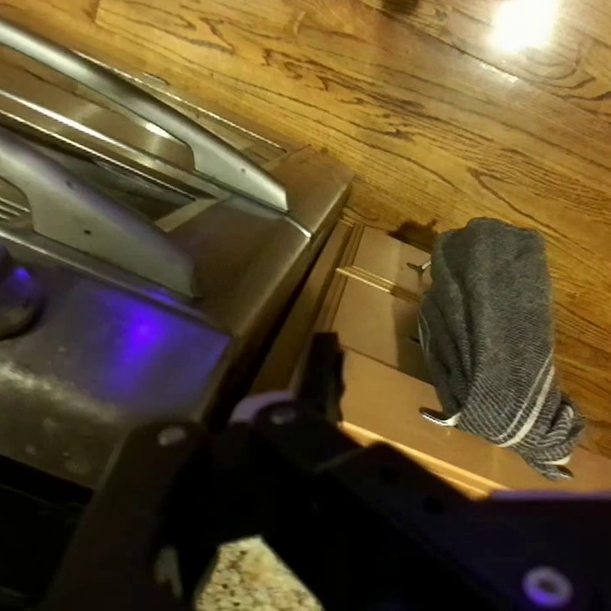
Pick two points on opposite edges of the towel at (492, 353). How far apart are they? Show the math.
Physical span: about 11.4 cm
Edges: (427, 368), (554, 340)
Span in pixels = sqrt((554 - 427)^2 + (368 - 340)^2) = 130 px
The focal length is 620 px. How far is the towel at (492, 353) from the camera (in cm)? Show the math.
Depth = focal length * physical span / span in pixels = 620 * 11.4 / 130 = 54.4 cm
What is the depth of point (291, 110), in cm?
116.9
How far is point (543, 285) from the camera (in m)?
0.64
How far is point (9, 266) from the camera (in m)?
0.32
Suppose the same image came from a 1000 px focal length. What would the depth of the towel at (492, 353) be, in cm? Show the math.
Depth = focal length * physical span / span in pixels = 1000 * 11.4 / 130 = 87.7 cm
